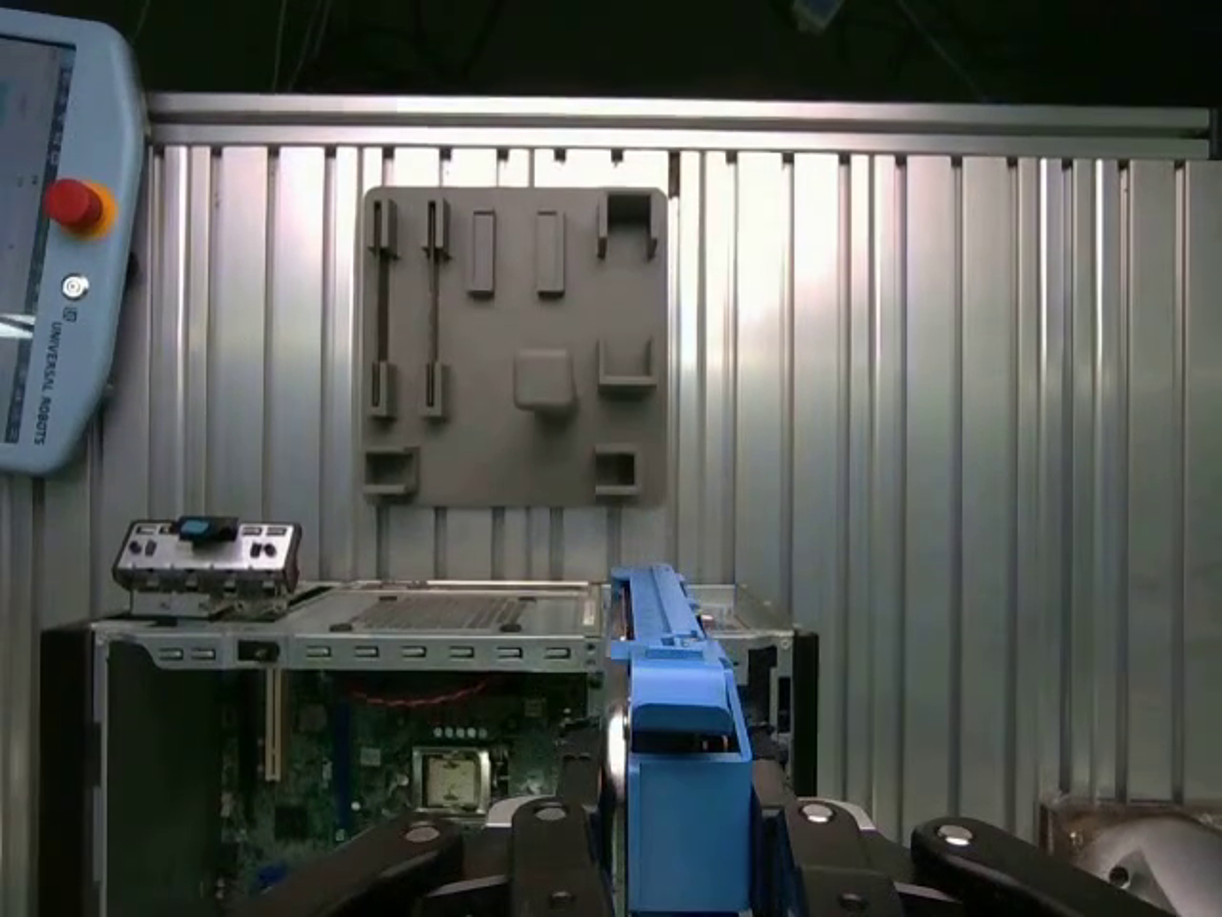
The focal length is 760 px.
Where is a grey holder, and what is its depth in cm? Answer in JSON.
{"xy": [493, 314], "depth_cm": 51.2}
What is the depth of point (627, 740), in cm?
13.2
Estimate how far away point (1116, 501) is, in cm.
52.7
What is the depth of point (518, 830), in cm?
10.6
